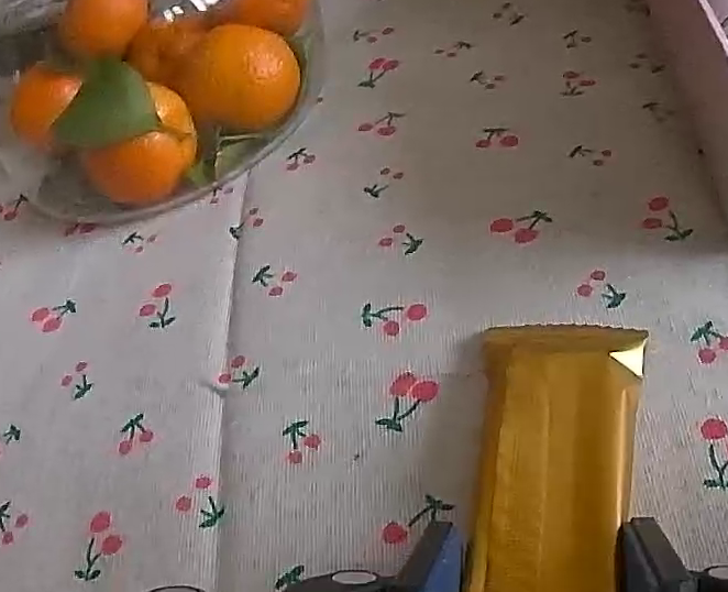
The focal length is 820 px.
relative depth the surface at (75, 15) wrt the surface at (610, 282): 3.7 centimetres
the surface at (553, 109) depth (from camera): 26.8 centimetres
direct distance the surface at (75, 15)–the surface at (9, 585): 17.2 centimetres
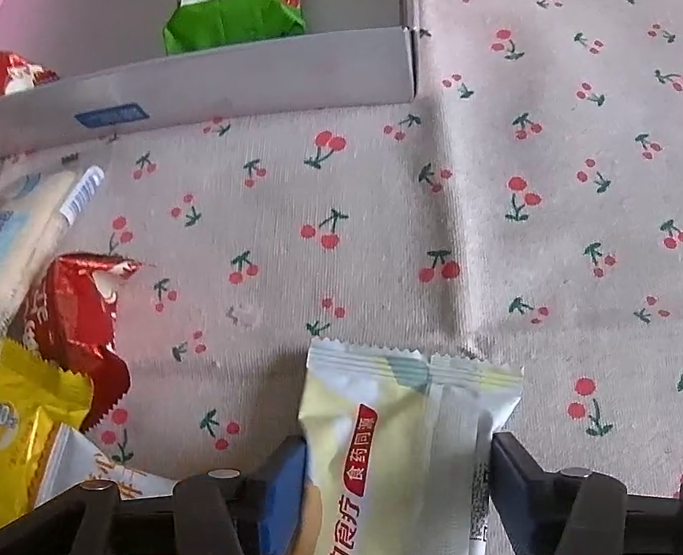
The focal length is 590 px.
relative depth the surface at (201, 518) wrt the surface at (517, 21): -15.6 centimetres
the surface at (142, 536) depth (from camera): 8.2 centimetres
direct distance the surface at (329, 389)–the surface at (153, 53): 19.0 centimetres
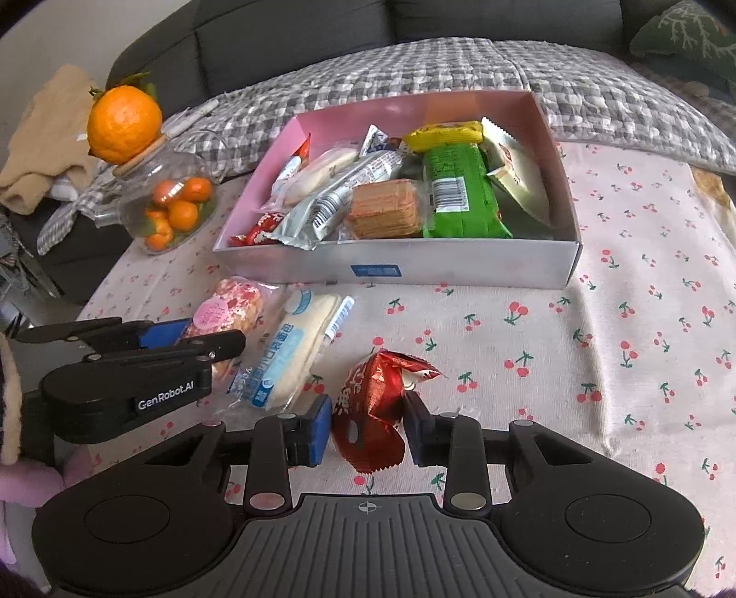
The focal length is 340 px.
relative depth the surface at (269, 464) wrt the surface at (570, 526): 2.5 centimetres
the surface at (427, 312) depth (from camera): 20.8 centimetres
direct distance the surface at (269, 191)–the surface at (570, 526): 32.2 centimetres
